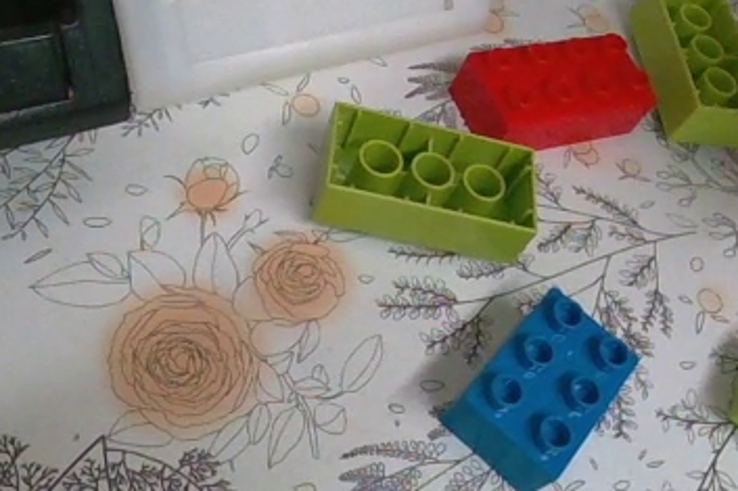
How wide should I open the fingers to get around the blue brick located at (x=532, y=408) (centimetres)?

3 cm

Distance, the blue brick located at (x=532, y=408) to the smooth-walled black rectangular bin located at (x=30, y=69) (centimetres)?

15 cm

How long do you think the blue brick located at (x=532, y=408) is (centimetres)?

5 cm

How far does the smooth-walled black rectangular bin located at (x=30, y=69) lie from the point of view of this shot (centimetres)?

20 cm

